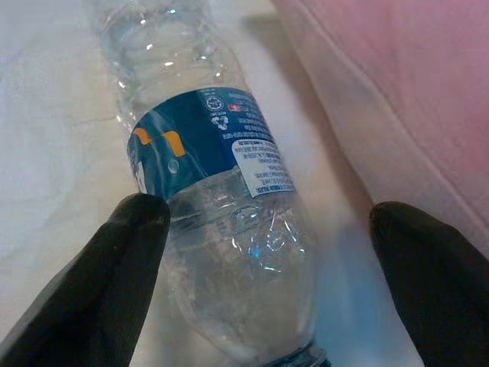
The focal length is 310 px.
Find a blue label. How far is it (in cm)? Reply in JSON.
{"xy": [204, 131], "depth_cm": 10.7}
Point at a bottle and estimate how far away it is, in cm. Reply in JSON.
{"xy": [240, 256], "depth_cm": 10.0}
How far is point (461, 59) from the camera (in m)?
0.084
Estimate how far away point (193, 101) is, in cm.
11.1
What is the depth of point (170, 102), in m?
0.112
